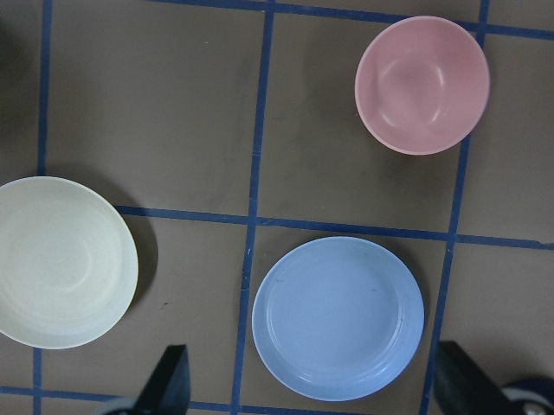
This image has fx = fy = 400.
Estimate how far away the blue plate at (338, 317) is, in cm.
46.7
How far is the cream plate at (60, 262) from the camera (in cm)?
47.2
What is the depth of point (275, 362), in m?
0.48
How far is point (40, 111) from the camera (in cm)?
45.4
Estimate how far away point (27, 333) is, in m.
0.47
